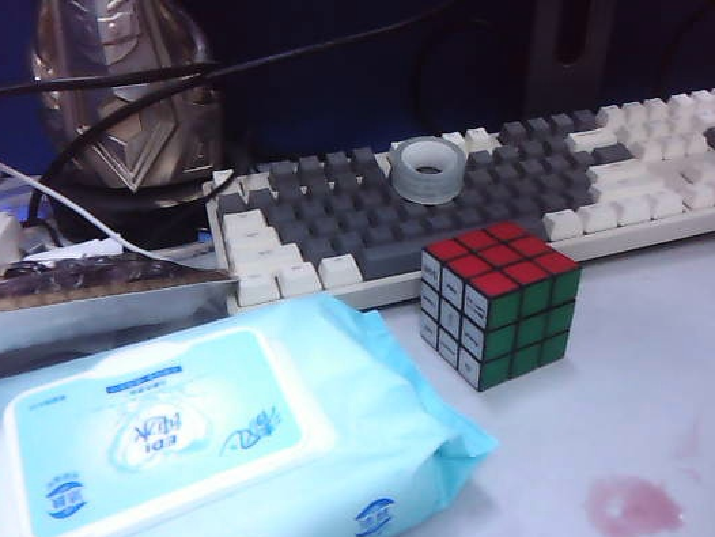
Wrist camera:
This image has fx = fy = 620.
A grasp on the tape roll at (427, 163) requires a jaw opening of about 5 centimetres.
Comparing the tape roll at (427, 163) and the blue wipes packet at (143, 488), the more distant object is the tape roll.
Taking depth into account, the tape roll at (427, 163) and the blue wipes packet at (143, 488) are 29 centimetres apart.
The scene depth at the keyboard at (612, 180) is 41 centimetres.
